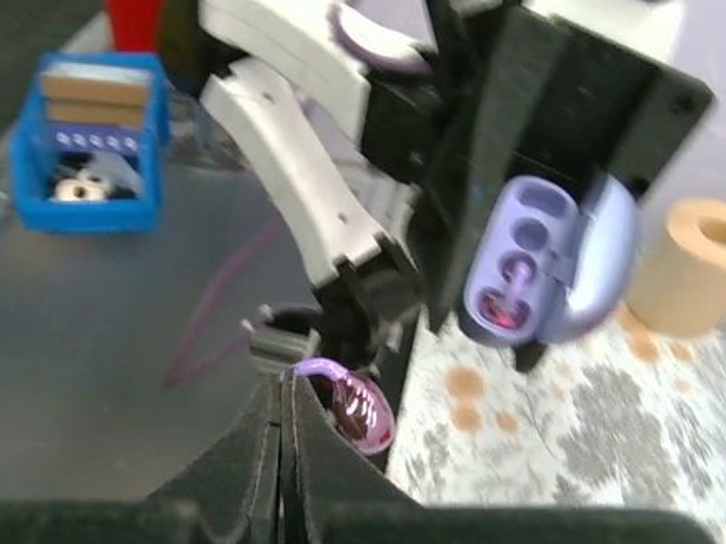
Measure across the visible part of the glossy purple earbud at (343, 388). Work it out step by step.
Actual size ≈ 2.5 cm
Opposite edges: (319, 357), (387, 446)
Size in the image = √((387 − 319)² + (446 − 357)²) = 112 px
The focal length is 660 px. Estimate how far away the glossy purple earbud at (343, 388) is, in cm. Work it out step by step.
Distance = focal length × actual size / size in the image = 660 × 2.5 / 112 = 14.7 cm
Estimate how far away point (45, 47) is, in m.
2.493
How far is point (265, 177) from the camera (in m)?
0.564
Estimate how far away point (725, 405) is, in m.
0.637
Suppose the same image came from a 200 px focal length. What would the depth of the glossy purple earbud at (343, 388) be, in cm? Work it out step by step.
Distance = focal length × actual size / size in the image = 200 × 2.5 / 112 = 4.5 cm
